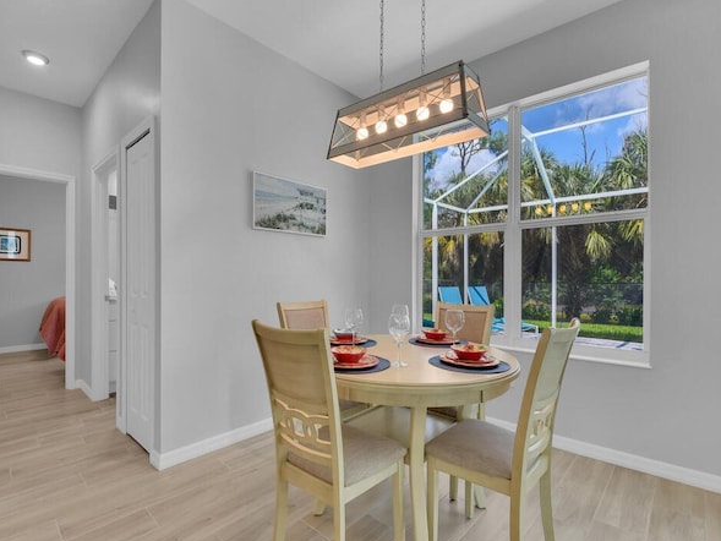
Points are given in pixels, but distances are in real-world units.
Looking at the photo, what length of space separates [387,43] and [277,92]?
3.11 ft

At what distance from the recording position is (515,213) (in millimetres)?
2974

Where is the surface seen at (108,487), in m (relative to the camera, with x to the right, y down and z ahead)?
(-1.41, 1.22, 2.04)

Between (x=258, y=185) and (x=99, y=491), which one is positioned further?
(x=258, y=185)

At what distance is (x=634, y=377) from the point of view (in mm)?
2385

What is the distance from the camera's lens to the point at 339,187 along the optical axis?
11.7ft

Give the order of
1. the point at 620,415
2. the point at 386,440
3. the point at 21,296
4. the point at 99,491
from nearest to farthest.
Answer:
the point at 386,440
the point at 99,491
the point at 620,415
the point at 21,296

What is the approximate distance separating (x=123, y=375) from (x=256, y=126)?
2136 mm

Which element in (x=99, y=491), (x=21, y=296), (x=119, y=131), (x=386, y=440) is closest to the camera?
(x=386, y=440)

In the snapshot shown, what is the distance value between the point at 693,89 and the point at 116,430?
4478 millimetres

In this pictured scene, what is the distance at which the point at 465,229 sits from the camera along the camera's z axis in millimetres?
3279

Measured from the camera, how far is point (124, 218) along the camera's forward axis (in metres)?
2.74

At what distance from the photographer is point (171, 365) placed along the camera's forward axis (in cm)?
232

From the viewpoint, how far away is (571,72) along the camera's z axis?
106 inches

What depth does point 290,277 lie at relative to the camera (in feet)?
10.2

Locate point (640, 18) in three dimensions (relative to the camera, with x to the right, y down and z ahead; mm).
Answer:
(1767, -1589, 2411)

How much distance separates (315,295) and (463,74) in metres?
2.16

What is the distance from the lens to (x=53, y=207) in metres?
5.67

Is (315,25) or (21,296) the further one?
(21,296)

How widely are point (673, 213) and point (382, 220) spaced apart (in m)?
2.26

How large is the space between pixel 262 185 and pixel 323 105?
44.1 inches

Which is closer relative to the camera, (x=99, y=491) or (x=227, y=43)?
(x=99, y=491)

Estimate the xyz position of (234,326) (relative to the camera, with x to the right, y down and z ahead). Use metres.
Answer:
(-0.92, 0.41, 2.69)
